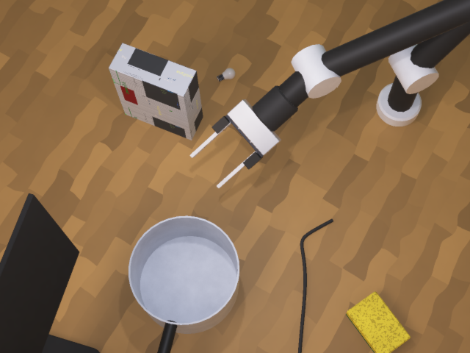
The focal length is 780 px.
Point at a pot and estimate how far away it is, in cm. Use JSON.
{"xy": [184, 276], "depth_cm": 150.4}
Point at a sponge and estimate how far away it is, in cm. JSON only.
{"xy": [377, 324], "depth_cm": 144.3}
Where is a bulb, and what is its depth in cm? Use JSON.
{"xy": [226, 75], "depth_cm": 163.8}
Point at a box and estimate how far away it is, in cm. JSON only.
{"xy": [157, 90], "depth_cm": 144.5}
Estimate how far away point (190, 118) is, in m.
1.528
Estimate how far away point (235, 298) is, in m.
1.455
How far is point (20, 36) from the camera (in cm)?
170.6
